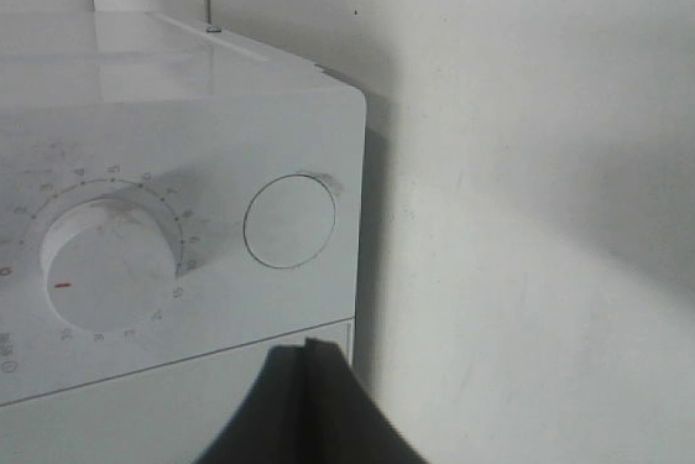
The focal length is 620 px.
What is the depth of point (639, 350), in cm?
14.7
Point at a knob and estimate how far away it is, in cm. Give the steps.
Position in the image: (108, 261)
Edge pixels: (86, 202), (127, 325)
Size in pixels = √((127 - 86)² + (325 - 202)²) = 130 px
True size ≈ 3.9 cm
Depth = focal length × true size / size in pixels = 620 × 3.9 / 130 = 18.6 cm
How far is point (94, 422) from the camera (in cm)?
21.4
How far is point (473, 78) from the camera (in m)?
0.188
